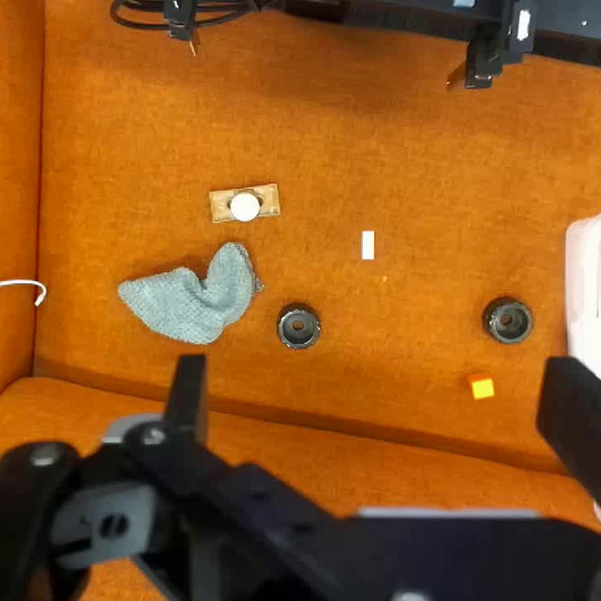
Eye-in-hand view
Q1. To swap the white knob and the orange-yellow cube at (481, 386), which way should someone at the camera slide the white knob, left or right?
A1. Right

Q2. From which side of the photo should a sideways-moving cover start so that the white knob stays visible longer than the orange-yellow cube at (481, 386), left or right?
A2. Right

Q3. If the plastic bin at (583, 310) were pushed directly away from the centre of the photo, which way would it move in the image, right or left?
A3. Right

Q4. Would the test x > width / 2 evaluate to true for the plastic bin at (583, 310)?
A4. Yes

